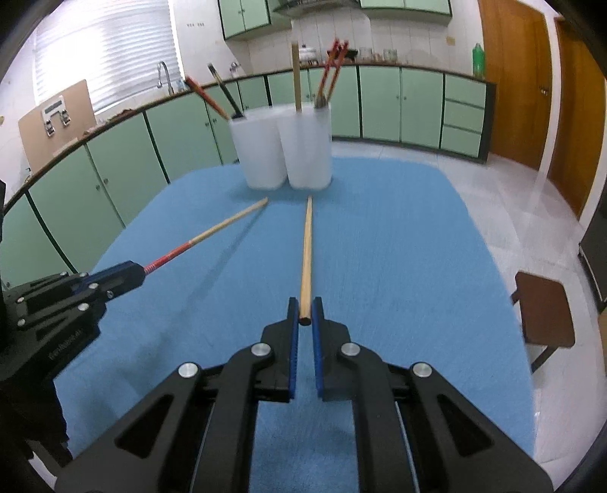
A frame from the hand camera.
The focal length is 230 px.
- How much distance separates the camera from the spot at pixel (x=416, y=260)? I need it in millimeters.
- 220 millimeters.
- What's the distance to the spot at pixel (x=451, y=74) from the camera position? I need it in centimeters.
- 113.8 centimeters.
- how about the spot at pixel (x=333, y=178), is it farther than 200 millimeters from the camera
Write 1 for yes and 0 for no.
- 1
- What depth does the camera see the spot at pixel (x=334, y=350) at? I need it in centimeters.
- 8.3 centimeters.
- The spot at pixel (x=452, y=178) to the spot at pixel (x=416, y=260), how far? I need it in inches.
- 60.4 inches.
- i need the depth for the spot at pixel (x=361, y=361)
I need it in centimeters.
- 7.2 centimeters.
